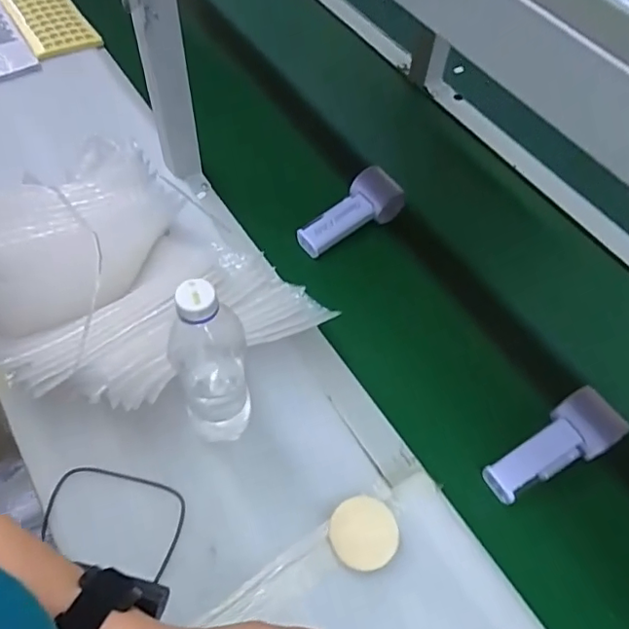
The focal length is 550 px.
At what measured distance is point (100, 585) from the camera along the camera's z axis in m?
0.325

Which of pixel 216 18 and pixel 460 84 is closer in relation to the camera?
pixel 460 84

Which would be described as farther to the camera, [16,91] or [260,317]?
[16,91]

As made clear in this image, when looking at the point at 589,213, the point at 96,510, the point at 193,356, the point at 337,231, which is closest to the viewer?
the point at 193,356

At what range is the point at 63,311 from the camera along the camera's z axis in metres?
0.583

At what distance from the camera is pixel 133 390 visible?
0.503 metres

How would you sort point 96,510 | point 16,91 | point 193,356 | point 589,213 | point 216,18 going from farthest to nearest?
point 216,18, point 16,91, point 589,213, point 96,510, point 193,356

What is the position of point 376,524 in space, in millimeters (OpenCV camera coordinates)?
(56, 191, 504)

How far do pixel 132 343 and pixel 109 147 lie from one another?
0.906 ft

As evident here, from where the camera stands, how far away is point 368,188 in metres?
0.737

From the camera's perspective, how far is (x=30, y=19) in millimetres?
980

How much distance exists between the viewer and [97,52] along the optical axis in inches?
35.79

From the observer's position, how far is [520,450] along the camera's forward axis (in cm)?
56.4

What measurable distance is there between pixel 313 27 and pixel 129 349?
33.47 inches

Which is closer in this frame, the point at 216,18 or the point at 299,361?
the point at 299,361

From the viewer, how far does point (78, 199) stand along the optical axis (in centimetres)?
58.6

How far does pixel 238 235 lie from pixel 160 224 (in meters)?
0.144

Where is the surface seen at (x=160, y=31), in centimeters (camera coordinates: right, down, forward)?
(-16.9, -31.0, 60.5)

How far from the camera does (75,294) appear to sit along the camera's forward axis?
567 mm

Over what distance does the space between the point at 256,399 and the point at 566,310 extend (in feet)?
1.665

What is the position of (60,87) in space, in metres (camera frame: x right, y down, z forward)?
(-0.413, -0.370, 0.899)

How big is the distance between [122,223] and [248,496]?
0.323 m

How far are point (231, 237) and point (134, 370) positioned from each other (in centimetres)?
28.8
